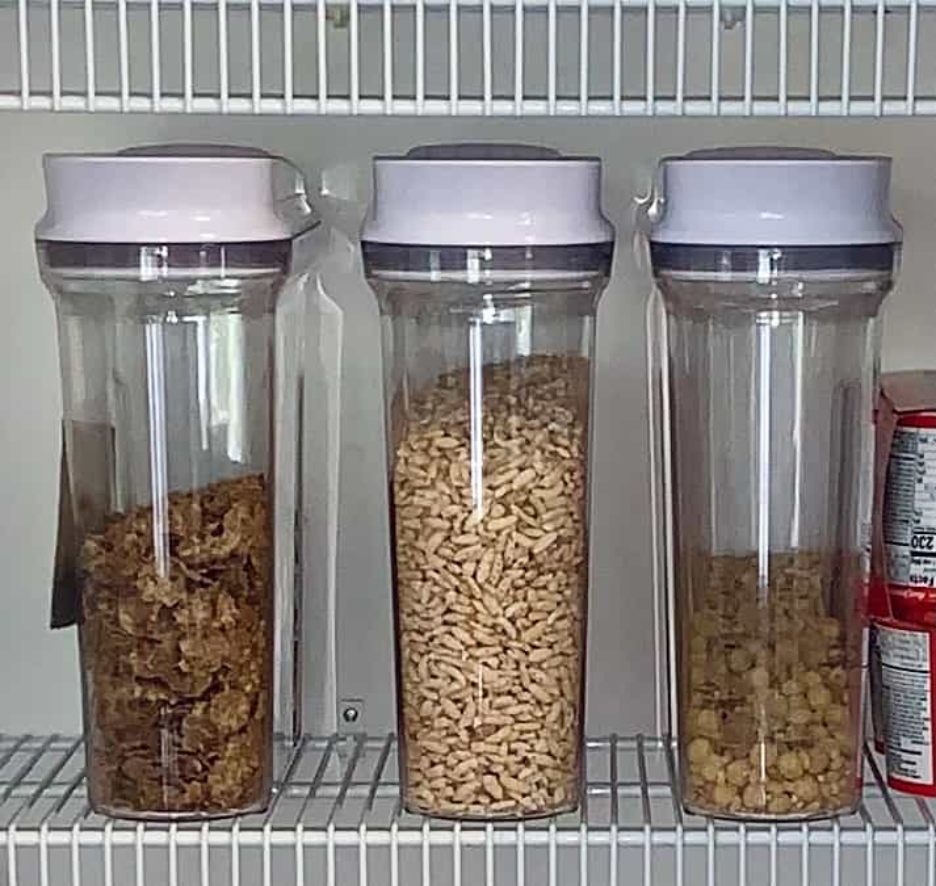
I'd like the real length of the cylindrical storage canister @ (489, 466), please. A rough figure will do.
approximately 0.3 meters

